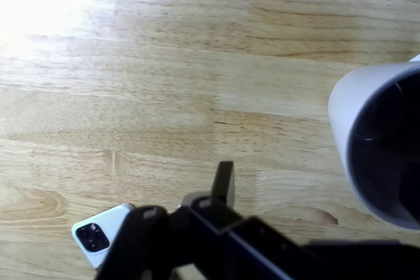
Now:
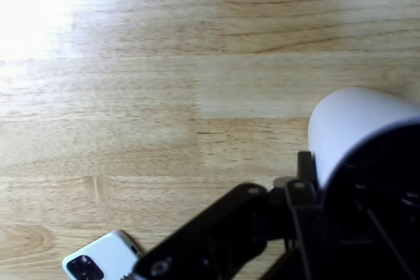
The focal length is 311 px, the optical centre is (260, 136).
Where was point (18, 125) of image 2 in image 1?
[49, 96]
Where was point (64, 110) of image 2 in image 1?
[95, 87]
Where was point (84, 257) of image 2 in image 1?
[93, 225]
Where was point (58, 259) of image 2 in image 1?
[67, 225]
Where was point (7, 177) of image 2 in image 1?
[31, 143]
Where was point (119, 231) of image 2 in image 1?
[129, 205]
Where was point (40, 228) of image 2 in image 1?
[55, 194]
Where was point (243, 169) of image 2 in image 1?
[252, 159]
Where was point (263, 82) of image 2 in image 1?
[280, 82]
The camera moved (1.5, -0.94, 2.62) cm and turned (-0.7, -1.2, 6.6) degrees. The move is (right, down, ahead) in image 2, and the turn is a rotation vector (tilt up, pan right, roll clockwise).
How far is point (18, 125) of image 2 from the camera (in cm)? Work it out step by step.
Same point in image 1: (49, 96)
Lens distortion: small
With the camera's turn undone = (49, 96) rotated by (0.7, 1.2, -6.6) degrees = (55, 117)
Disparity in x = 55 - 18 = 37 px
Pixels from centre = 55 - 260 = -205 px
Depth = (focal length * move right - pixels from centre * move ahead) / disparity = (311 * 1.5 - (-205) * 2.62) / 37 = (466.5 - (-537.1)) / 37 = 1003.6 / 37 = 27.1 cm
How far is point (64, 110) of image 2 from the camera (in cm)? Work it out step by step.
Same point in image 1: (95, 87)
Lens distortion: small
With the camera's turn undone = (95, 87) rotated by (0.7, 1.2, -6.6) degrees = (98, 102)
Disparity in x = 98 - 64 = 34 px
Pixels from centre = 98 - 260 = -162 px
Depth = (focal length * move right - pixels from centre * move ahead) / disparity = (311 * 1.5 - (-162) * 2.62) / 34 = (466.5 - (-424.44)) / 34 = 890.94 / 34 = 26.2 cm
